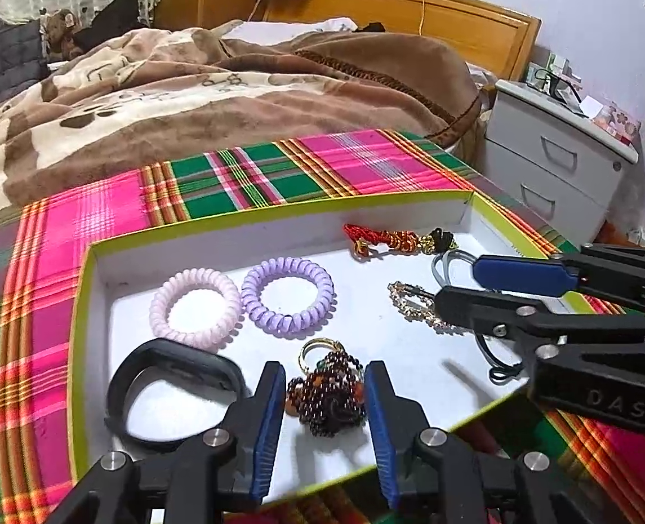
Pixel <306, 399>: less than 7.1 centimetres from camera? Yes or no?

no

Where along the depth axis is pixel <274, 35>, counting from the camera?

124.4 centimetres

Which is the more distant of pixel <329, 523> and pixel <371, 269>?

pixel <371, 269>

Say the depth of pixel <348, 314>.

19.1 centimetres

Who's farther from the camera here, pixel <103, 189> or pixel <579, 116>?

pixel <579, 116>

